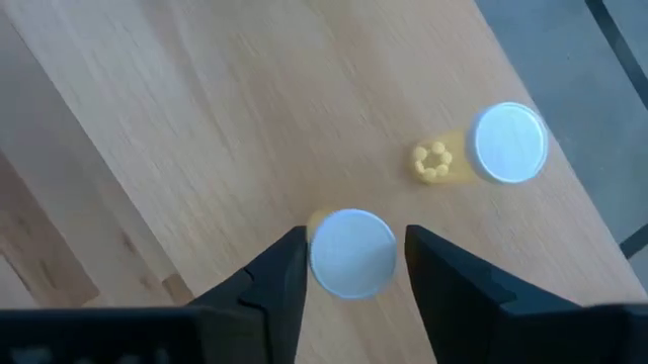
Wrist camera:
Question: Quick one: depth of the yellow bottle at pixel 351,253?
Answer: Somewhere near 9.5 centimetres.

Question: Need depth of the shelf board at pixel 182,111 from the camera.
Answer: Approximately 15.0 centimetres.

Question: dist the yellow bottle at pixel 351,253 to the shelf board at pixel 182,111?
Answer: About 10.6 centimetres, straight-line.

Question: Range to pixel 106,244?
Answer: Maybe 27.7 centimetres.

Question: Say how far pixel 82,237 is from pixel 370,110.
Answer: Roughly 26.7 centimetres in a straight line.

Question: the depth at pixel 103,95?
Answer: About 14.4 centimetres from the camera.

Question: what's the real distance pixel 568,56 to pixel 181,98
Answer: Approximately 160.9 centimetres.

